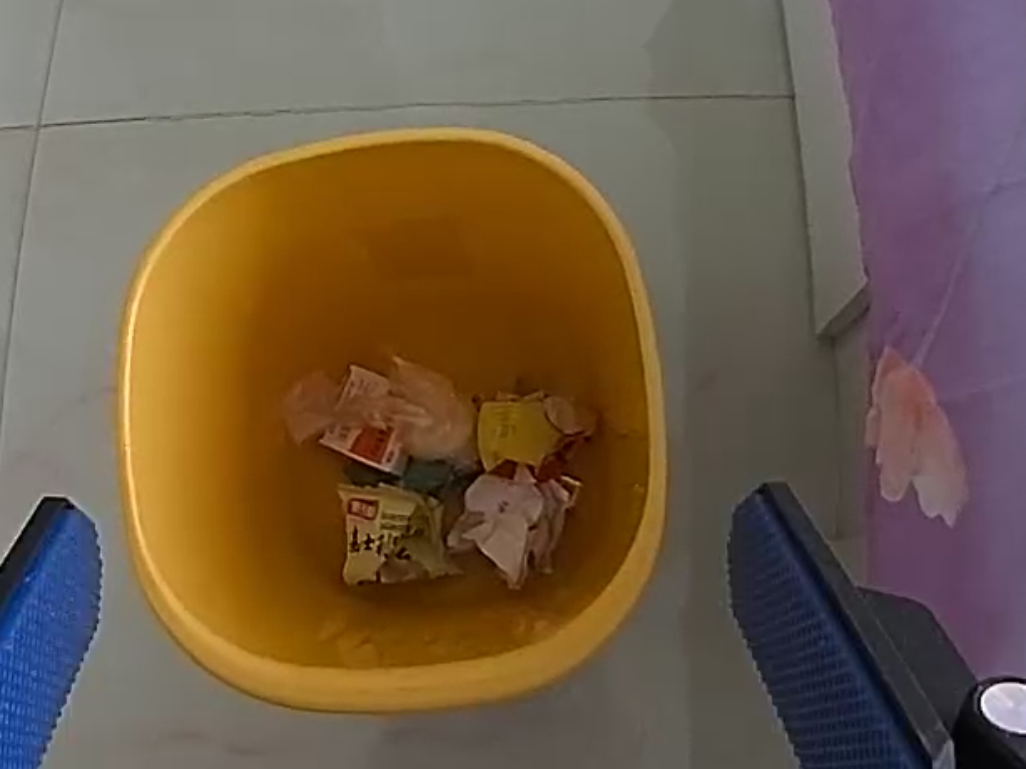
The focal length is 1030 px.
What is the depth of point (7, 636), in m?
0.091
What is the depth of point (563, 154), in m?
0.801
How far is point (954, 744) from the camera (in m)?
0.073
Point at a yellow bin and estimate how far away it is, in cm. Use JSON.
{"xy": [467, 251], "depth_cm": 51.7}
